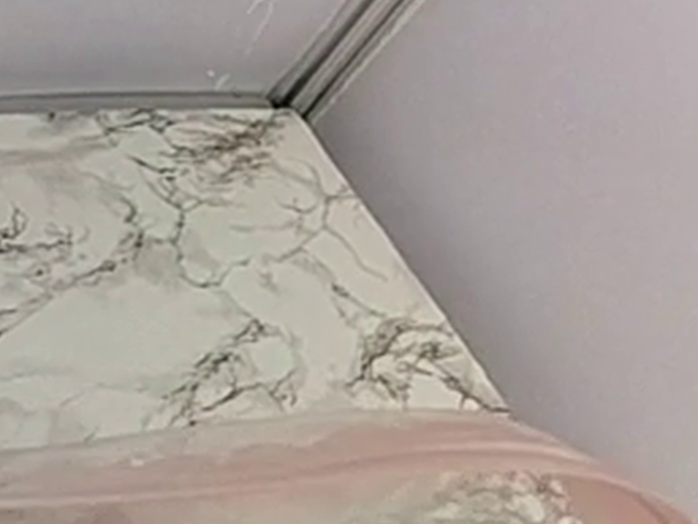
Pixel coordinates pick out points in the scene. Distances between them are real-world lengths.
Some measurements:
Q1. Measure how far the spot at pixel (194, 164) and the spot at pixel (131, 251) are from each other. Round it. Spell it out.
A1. Four inches.

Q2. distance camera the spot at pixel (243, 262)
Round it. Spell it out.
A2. Twenty-two inches.

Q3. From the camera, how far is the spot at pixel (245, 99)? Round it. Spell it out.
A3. Twenty-eight inches.

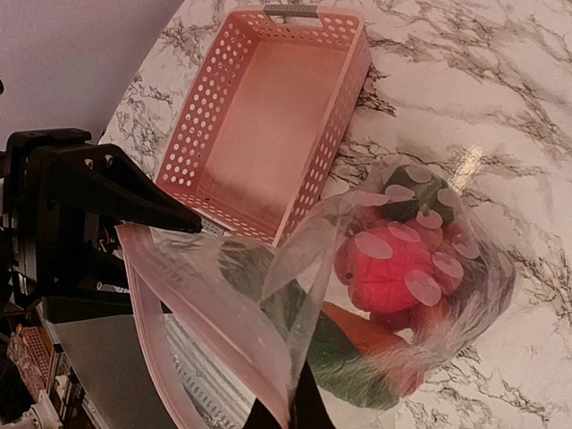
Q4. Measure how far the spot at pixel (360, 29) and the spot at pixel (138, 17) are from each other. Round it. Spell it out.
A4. Twenty-two inches.

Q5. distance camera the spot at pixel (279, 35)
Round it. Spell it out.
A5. Sixteen inches.

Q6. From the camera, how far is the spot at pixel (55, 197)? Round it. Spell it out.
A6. Five inches.

